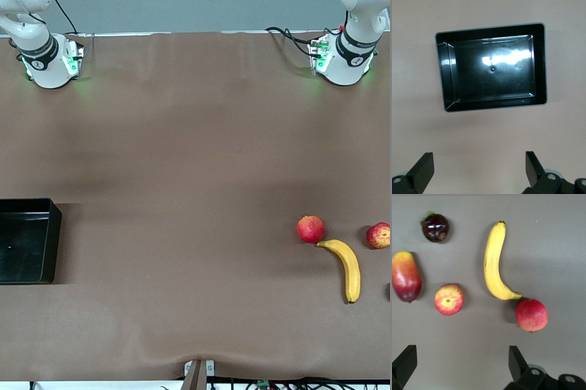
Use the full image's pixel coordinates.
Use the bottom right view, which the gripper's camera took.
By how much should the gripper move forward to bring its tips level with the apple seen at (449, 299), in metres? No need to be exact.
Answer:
0.19 metres more.
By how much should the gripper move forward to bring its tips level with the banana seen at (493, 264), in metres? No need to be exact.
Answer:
0.20 metres more.
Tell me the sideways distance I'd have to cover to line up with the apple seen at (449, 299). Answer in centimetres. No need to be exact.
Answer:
From here, 4 centimetres to the left.
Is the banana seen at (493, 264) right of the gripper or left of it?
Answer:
I'm going with right.
